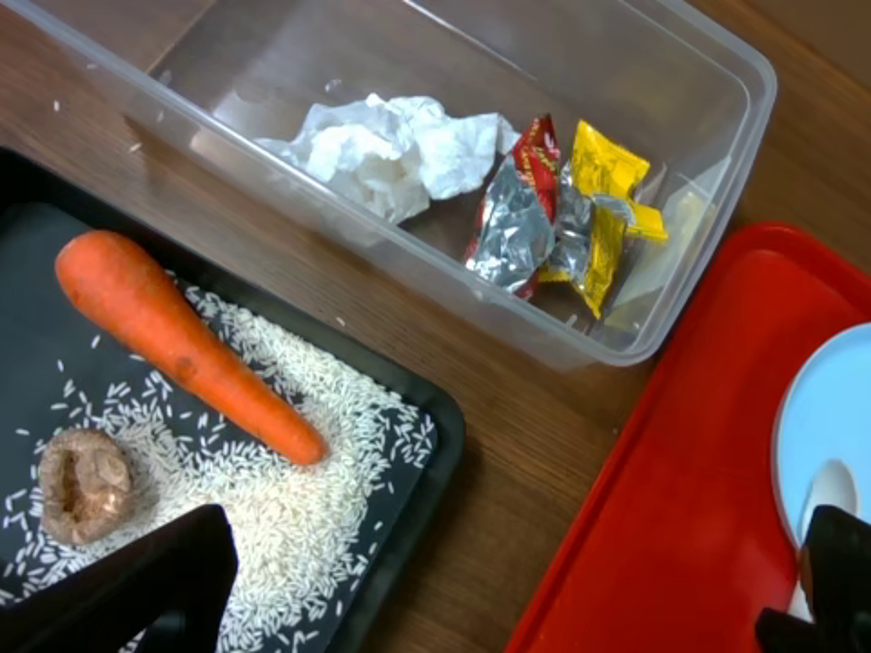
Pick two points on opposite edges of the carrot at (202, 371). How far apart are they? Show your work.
True span: about 14.2 cm
Endpoints: (71, 240), (294, 463)
Span in the image = sqrt((294 - 71)^2 + (463 - 240)^2) = 315 px
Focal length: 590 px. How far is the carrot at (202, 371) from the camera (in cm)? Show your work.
Distance from the camera = focal length * true span / span in the image = 590 * 14.2 / 315 = 26.6 cm
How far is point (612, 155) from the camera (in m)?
0.364
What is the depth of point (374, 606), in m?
0.280
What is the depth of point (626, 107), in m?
0.360
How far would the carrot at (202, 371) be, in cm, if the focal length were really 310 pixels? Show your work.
Distance from the camera = focal length * true span / span in the image = 310 * 14.2 / 315 = 14.0 cm
